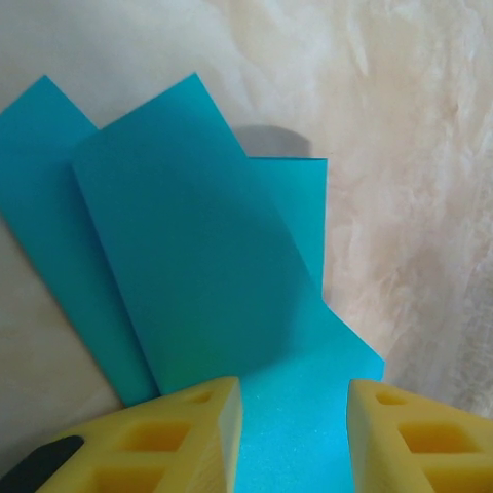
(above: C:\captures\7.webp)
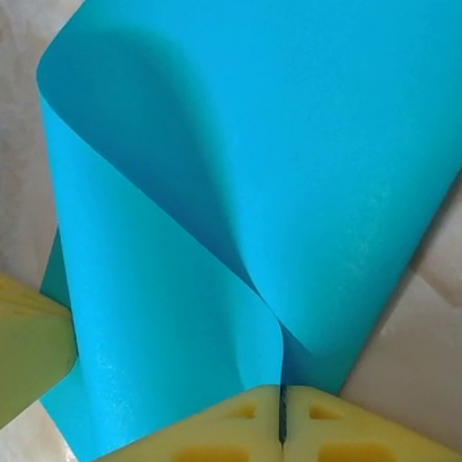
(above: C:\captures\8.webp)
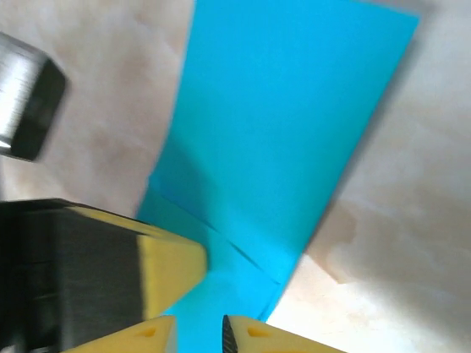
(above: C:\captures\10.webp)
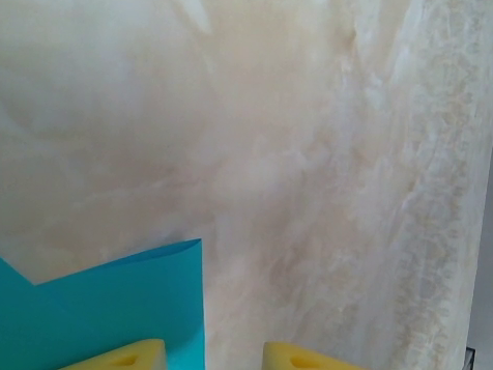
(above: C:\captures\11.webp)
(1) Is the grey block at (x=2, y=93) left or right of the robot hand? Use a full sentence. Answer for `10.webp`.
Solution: To center on the grey block at (x=2, y=93), the arm must translate left.
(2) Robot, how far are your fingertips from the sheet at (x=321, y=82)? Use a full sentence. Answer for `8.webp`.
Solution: The straight-line distance between the gripper tips and the sheet at (x=321, y=82) is 5.9cm.
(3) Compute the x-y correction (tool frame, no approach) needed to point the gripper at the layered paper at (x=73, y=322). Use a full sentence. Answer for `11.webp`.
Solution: In the plane at right angles to the fingers, the tool must move to align with the layered paper at (x=73, y=322) by 2.7cm to the left and 2.0cm up.
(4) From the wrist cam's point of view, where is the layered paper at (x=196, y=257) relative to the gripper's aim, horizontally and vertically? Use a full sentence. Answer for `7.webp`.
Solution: The gripper is lined up with the layered paper at (x=196, y=257) once it moves 2.0cm to the left and 3.5cm up.
